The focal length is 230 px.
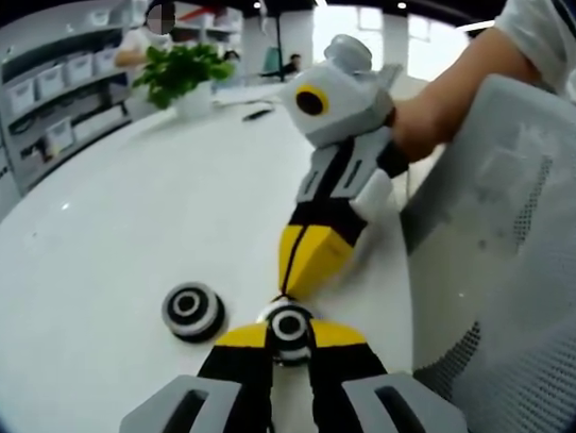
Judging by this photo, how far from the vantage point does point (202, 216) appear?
0.239 metres

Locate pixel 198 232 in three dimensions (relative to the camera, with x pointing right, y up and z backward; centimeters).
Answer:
(-9.2, -1.6, -21.8)

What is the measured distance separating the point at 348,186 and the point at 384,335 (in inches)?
4.11

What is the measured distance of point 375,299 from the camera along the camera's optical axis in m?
0.151

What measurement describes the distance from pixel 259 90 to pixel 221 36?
10.094 feet

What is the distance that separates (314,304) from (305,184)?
9.2cm

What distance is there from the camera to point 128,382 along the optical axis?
9.4 cm

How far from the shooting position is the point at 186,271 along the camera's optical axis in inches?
7.01

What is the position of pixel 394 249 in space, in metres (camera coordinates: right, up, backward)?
(0.098, -0.030, -0.190)

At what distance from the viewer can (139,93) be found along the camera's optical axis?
3.105 ft

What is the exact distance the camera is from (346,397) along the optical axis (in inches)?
1.98

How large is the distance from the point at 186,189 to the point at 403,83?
5.130m

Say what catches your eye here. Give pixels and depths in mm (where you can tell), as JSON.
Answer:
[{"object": "black-rimmed metal wheel", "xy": [192, 310], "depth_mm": 128}, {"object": "counter", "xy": [100, 235], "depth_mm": 220}, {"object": "rubber ring", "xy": [272, 314]}]

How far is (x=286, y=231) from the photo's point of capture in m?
0.163

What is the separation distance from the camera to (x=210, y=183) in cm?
29.8

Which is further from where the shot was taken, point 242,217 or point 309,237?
point 242,217
